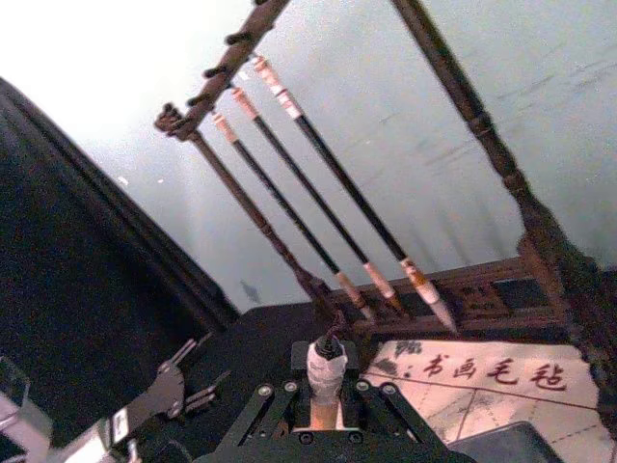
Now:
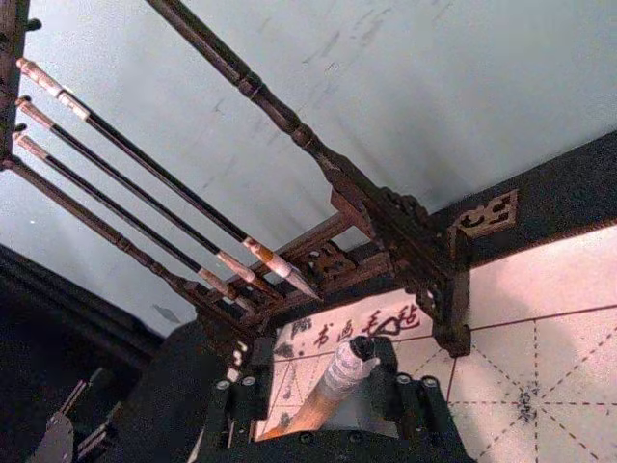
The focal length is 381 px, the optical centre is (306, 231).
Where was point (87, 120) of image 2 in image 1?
[296, 120]
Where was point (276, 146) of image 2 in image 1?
[432, 169]
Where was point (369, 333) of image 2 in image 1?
[497, 380]
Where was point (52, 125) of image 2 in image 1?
[256, 117]
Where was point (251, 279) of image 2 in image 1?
[390, 295]
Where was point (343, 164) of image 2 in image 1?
[547, 216]
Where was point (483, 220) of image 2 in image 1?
out of view
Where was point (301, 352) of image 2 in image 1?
[407, 374]
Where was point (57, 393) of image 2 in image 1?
[142, 336]
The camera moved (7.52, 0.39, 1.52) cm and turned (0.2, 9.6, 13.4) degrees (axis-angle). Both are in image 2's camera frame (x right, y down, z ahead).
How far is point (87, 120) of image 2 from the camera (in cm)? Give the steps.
Same point in image 1: (296, 120)
Lens distortion: small
Without the rotation = (296, 120) rotated by (-0.2, -9.6, -13.4) degrees = (206, 132)
Disparity in x = 206 - 87 = 119 px
Pixels from centre = 206 - 306 = -100 px
Depth = (focal length * move right - pixels from centre * move ahead) / disparity = (381 * 7.52 - (-100) * 1.52) / 119 = (2865.12 - (-152)) / 119 = 3017.12 / 119 = 25.4 cm
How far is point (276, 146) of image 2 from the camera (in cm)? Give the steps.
Same point in image 1: (432, 169)
Lens distortion: small
Without the rotation = (432, 169) rotated by (-0.2, -9.6, -13.4) degrees = (348, 153)
Disparity in x = 348 - 276 = 72 px
Pixels from centre = 348 - 306 = 42 px
Depth = (focal length * move right - pixels from centre * move ahead) / disparity = (381 * 7.52 - 42 * 1.52) / 72 = (2865.12 - 63.84) / 72 = 2801.28 / 72 = 38.9 cm
